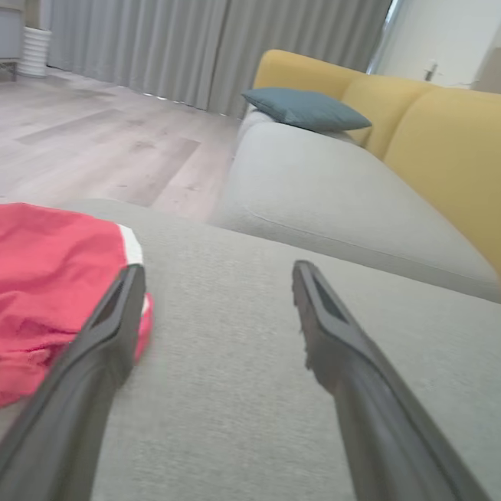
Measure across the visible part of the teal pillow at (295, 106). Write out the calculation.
Physical span ≈ 63.9 cm
Edges: (244, 93), (370, 126)
Span in the image = √((370 - 244)² + (126 - 93)²) = 130 px
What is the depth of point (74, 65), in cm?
369.0
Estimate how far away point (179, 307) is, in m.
0.328
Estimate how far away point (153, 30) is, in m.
3.483
